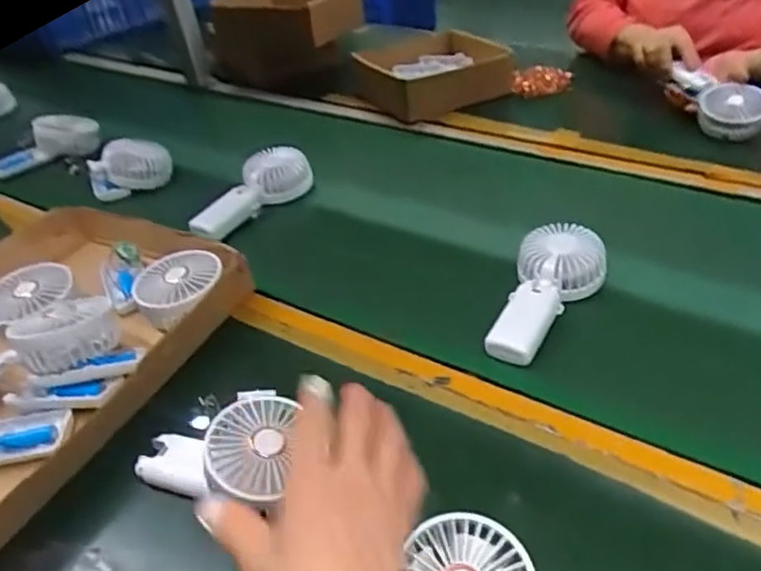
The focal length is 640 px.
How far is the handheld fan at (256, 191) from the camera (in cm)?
81.8
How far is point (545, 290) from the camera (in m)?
0.60
